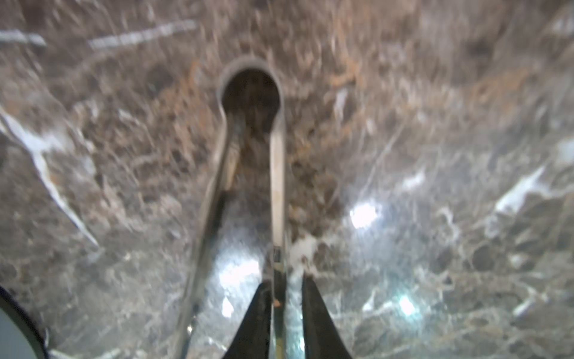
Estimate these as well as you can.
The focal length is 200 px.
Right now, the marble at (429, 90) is 10 cm from the gripper tips.
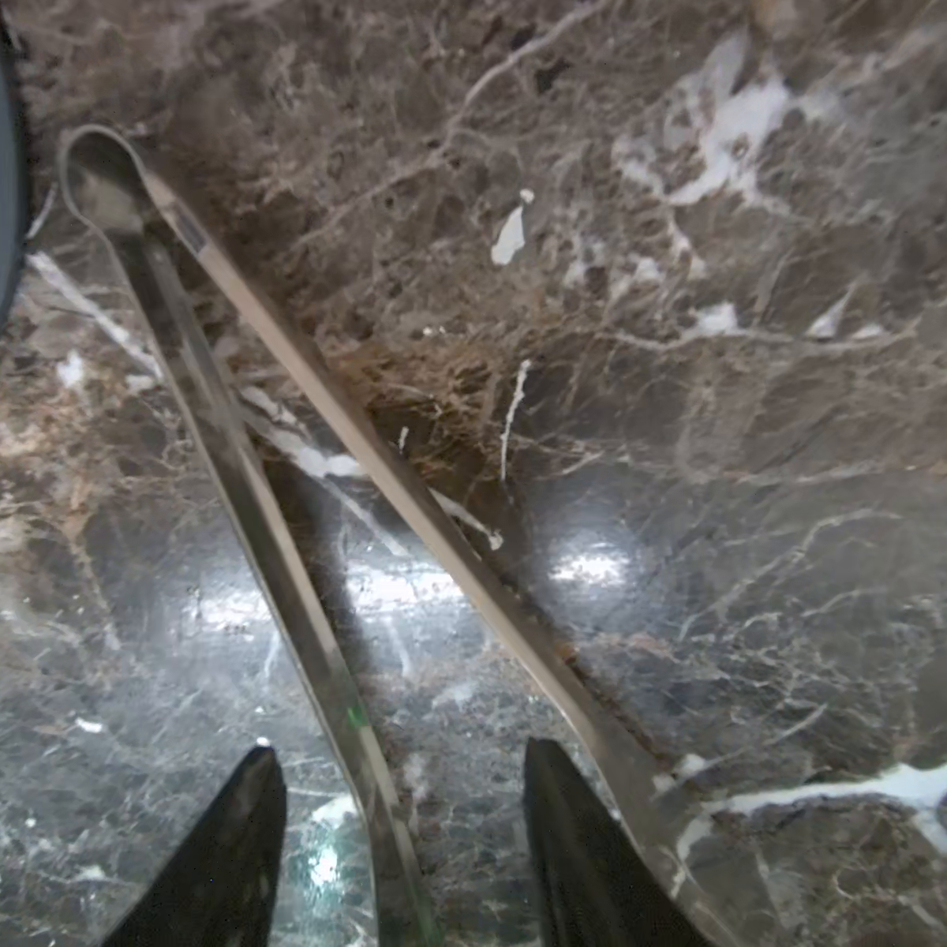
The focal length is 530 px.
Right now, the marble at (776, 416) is 11 cm from the gripper tips.
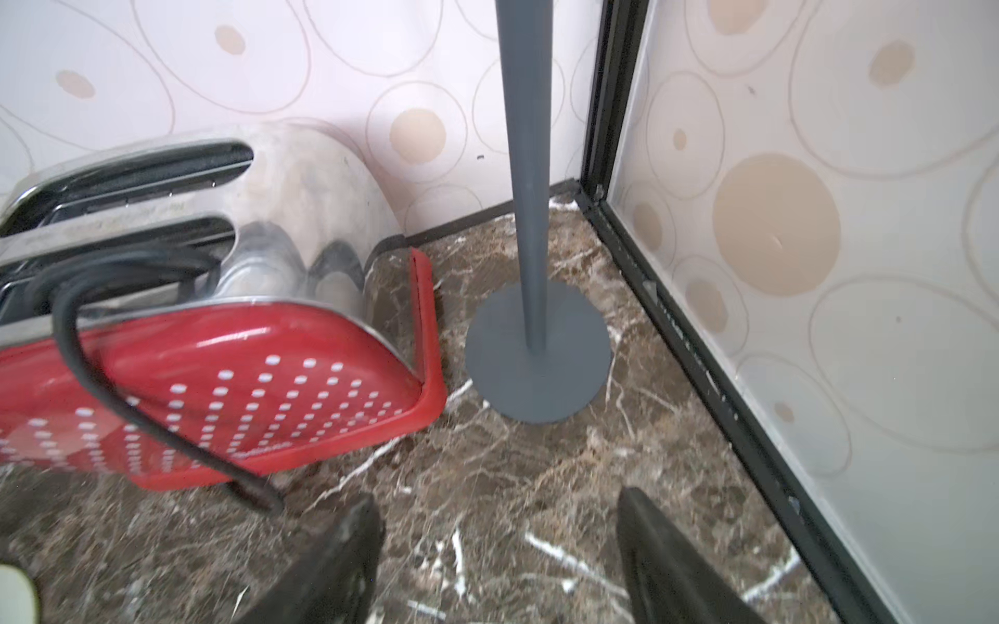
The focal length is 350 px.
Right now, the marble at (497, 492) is 21 cm from the gripper tips.
